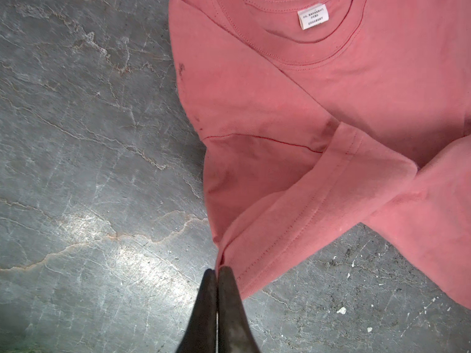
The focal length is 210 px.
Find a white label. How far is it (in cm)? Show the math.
Position in the image: (313, 16)
Opposite edges: (299, 21), (327, 10)
Size in the image = √((327 - 299)² + (21 - 10)²) = 30 px
Real size ≈ 3.0 cm
Distance = focal length · real size / size in the image = 210 · 3.0 / 30 = 21.0 cm
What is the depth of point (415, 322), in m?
0.272
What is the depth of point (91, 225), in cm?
16.8
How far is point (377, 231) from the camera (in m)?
0.243
